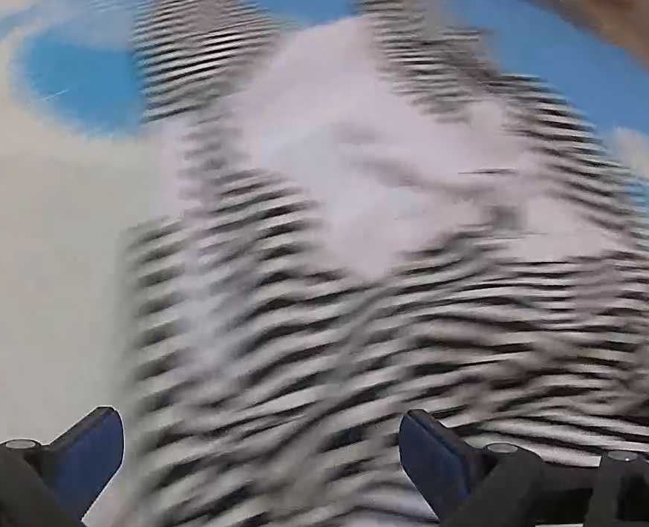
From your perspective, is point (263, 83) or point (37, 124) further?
point (263, 83)

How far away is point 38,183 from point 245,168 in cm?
15.1

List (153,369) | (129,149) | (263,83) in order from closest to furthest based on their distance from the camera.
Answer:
(153,369) → (129,149) → (263,83)

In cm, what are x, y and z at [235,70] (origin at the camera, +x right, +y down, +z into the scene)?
(-8.3, -18.6, 51.1)

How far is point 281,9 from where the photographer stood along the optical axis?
64.5cm

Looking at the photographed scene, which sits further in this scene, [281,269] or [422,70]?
[422,70]

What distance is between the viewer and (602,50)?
3.441ft

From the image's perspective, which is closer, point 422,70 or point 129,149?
point 129,149

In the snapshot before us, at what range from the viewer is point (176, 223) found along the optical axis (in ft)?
1.19

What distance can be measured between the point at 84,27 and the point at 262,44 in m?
0.19

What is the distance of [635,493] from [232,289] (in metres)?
0.28

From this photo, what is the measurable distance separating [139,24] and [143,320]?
0.37 metres

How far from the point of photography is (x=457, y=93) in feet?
1.85

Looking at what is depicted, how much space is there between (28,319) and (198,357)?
0.10 meters

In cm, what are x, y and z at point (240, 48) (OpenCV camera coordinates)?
(-8.3, -22.4, 54.4)

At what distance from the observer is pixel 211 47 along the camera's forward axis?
0.53m

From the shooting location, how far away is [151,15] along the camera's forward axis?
54.7 cm

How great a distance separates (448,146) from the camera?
0.49 m

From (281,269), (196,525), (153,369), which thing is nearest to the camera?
(196,525)

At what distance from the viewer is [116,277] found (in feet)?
1.05

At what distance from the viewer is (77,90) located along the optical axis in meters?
0.42

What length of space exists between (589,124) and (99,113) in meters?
0.65

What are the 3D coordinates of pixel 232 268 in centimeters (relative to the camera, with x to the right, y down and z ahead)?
(-5.8, 0.3, 34.5)
